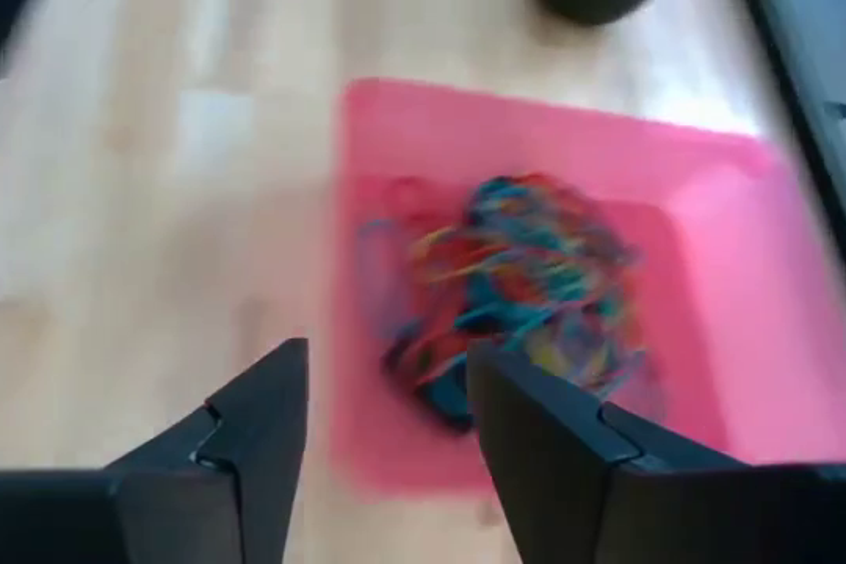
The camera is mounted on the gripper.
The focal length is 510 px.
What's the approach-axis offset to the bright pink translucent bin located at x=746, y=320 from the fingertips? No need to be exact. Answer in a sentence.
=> To be level with the bright pink translucent bin located at x=746, y=320, the gripper must still advance 7in.
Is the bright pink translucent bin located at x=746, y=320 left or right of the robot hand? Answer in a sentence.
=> With respect to the fingers, the bright pink translucent bin located at x=746, y=320 is located on the right.
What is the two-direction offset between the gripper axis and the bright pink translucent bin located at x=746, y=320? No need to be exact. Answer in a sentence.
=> It's 8in to the right and 3in down in the gripper's frame.
